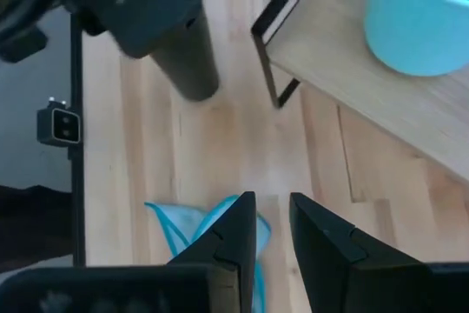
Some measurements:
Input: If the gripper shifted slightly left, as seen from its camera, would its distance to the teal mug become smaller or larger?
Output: larger
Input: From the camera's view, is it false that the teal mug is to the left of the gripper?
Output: yes
